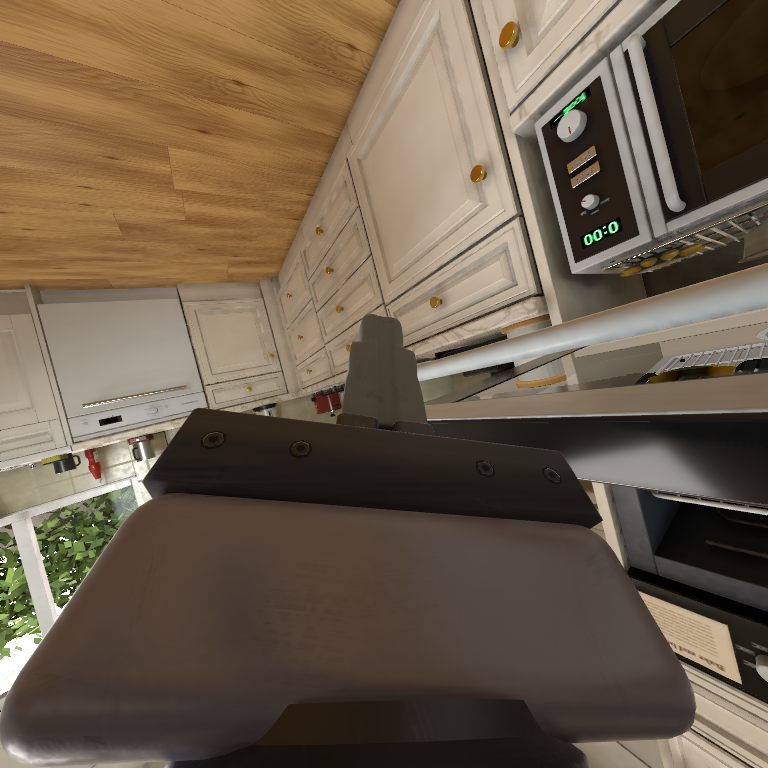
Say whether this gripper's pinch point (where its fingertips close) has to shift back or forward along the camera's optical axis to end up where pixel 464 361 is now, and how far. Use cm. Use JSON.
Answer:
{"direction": "forward", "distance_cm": 3.8}

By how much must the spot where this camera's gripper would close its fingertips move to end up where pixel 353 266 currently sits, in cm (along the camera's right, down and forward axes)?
(-11.5, -43.0, 92.5)

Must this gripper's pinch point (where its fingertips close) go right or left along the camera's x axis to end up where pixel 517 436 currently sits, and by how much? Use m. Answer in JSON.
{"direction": "right", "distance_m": 0.078}

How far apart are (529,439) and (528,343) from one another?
5.2cm

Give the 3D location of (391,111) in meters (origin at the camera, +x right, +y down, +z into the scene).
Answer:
(0.020, -0.743, 0.759)

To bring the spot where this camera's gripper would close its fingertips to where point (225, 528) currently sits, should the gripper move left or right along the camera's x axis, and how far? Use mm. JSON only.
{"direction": "left", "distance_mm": 22}

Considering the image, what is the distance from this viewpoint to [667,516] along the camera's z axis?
1.865 ft

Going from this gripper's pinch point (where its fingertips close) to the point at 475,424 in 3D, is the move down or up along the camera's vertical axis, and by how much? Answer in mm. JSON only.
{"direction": "down", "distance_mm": 50}

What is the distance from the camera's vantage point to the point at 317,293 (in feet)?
4.615

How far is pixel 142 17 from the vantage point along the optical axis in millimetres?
621

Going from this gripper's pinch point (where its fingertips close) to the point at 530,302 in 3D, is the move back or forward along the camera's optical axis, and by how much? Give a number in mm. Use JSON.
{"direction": "forward", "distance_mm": 389}

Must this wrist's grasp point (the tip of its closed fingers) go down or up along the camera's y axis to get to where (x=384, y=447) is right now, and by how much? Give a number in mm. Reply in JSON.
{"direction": "down", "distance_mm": 39}

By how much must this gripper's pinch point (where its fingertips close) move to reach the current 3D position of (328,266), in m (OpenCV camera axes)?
(-0.236, -0.482, 1.048)

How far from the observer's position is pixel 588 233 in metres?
0.465

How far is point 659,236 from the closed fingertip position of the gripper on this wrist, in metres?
0.511

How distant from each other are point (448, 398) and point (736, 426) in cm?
21.8

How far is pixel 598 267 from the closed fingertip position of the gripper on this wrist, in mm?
552

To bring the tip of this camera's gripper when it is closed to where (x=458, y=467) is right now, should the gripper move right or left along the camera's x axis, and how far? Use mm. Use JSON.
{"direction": "right", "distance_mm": 21}

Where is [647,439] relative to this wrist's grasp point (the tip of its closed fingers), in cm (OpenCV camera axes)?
(10.7, 4.6, -4.2)

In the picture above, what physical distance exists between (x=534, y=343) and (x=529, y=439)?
52 millimetres
